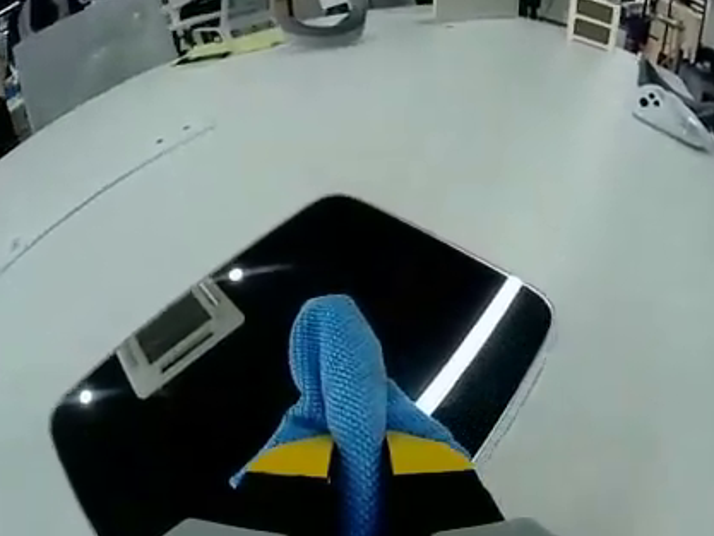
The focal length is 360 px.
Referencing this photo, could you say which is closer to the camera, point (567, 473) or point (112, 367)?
point (567, 473)

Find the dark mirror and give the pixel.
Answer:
(208, 427)

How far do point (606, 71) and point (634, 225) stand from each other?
678 mm

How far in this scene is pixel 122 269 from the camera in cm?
20.7

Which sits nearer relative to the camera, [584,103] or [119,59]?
[584,103]

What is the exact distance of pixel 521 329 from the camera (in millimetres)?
158

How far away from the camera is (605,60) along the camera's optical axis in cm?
69.4

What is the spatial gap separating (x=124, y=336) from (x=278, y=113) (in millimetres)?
283

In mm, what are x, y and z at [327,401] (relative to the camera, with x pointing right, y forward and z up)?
(-9, 109, -42)

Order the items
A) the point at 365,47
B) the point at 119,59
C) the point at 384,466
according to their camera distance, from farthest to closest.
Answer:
the point at 119,59, the point at 365,47, the point at 384,466

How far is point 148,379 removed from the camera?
5.78 inches

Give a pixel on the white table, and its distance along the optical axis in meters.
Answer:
(464, 151), 0.284 meters

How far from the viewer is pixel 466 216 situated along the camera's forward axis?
8.83 inches

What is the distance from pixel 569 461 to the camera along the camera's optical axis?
0.382ft

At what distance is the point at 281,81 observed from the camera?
0.454 meters

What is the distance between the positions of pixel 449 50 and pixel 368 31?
26.0 centimetres

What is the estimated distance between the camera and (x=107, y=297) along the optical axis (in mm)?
191

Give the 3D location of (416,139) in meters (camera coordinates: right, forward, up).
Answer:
(0.053, 0.300, 0.112)

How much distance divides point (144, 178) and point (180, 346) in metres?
0.212

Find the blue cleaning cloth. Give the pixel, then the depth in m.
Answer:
[341, 374], 0.113 m
